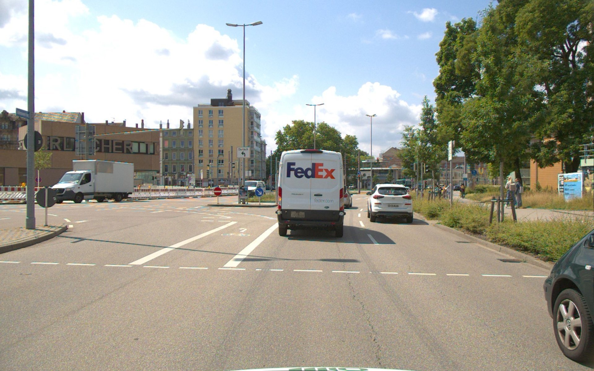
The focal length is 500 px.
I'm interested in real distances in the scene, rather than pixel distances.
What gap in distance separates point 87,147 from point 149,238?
1216 inches

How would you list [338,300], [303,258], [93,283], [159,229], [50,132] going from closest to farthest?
[338,300]
[93,283]
[303,258]
[159,229]
[50,132]

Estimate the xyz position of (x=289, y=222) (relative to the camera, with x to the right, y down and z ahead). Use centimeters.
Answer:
(-36, 108, 1405)

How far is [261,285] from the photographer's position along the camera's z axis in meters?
7.73

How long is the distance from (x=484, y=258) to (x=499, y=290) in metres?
3.60

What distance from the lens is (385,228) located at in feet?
61.1

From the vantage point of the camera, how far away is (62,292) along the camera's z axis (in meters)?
6.85

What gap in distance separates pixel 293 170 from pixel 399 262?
4816 millimetres

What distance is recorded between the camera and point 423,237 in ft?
51.3

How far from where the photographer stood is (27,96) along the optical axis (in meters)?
14.2

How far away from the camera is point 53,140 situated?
5158 cm

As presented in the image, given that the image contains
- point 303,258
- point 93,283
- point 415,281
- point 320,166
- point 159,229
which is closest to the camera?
point 93,283

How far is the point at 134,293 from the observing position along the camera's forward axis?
7.00m

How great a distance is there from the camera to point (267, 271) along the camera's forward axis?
29.1 ft

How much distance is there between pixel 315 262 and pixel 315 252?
1376mm

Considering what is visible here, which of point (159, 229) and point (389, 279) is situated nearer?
point (389, 279)

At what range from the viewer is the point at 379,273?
357 inches

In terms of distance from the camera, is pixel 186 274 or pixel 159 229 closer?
pixel 186 274

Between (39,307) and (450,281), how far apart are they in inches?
243

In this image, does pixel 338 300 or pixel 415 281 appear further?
pixel 415 281

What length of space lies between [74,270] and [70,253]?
2320 mm

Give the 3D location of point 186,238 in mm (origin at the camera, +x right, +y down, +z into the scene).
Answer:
(-3256, 1501, 14042)

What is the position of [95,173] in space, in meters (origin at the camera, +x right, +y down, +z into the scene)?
(-15.24, -0.60, 36.89)
